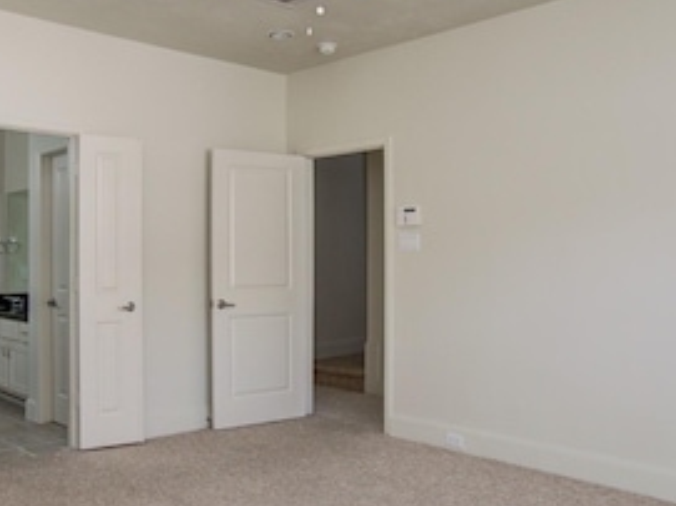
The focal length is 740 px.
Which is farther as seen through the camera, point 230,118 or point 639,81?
point 230,118

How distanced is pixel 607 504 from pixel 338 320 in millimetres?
4812

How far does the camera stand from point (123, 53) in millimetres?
5012

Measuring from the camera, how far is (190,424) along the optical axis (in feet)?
17.5

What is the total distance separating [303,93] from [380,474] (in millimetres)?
3100

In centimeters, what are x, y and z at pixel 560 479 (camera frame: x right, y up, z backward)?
(125, -131, -441)

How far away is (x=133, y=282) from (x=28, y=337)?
137 centimetres

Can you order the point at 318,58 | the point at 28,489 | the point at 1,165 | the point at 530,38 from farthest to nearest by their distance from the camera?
the point at 1,165 → the point at 318,58 → the point at 530,38 → the point at 28,489

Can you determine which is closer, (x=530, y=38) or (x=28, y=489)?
(x=28, y=489)

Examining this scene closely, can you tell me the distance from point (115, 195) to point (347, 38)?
1929mm

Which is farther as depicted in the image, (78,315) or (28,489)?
(78,315)

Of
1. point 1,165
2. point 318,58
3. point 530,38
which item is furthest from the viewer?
point 1,165

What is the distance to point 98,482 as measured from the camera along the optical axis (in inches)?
160

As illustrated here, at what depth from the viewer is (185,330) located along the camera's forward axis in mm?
5378

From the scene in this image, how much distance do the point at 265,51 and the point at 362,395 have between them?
10.9ft

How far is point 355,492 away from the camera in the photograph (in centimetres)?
404

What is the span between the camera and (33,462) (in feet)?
14.5

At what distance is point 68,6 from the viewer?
4.31 meters

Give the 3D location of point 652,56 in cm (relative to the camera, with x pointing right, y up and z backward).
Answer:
(166, 106, -418)

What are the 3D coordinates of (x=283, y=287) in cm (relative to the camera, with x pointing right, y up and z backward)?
(-46, -28, -578)

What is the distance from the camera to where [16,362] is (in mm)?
5933

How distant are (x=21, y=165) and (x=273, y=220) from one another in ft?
11.2

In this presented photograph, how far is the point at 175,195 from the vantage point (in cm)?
533
